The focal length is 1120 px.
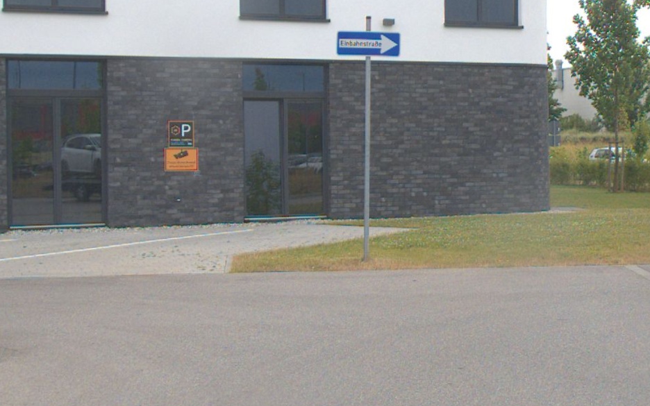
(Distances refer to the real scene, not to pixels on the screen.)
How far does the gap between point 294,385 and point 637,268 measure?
6966mm

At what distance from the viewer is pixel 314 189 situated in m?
21.7

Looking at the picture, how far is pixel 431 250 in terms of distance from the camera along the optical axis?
15.6 metres

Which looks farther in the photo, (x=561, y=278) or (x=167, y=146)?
(x=167, y=146)

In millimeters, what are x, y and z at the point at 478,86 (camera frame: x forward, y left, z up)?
(22121, -3049, 2216)

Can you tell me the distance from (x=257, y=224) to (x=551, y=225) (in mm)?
5607

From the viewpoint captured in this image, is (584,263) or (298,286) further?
(584,263)

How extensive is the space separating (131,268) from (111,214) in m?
6.44

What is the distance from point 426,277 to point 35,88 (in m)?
9.85

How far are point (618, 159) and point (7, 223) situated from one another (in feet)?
60.0

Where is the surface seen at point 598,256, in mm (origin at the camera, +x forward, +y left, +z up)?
(14035, -3456, -647)

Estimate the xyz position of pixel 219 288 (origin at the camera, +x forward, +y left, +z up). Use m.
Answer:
(11.87, 1.09, -0.84)

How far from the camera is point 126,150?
20045 millimetres

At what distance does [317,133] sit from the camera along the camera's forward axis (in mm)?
21592

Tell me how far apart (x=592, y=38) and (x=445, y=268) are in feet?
66.0

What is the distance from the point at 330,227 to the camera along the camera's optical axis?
1952 cm

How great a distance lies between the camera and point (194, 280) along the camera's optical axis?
493 inches

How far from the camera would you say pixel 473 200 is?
22.2 m

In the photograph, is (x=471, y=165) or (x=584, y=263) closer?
(x=584, y=263)

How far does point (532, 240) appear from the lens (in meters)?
15.8

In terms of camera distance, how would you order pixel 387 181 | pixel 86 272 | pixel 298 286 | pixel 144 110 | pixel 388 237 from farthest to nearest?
pixel 387 181, pixel 144 110, pixel 388 237, pixel 86 272, pixel 298 286

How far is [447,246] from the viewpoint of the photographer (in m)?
15.7

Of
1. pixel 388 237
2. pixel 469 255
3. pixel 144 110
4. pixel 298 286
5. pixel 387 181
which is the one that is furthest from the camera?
pixel 387 181
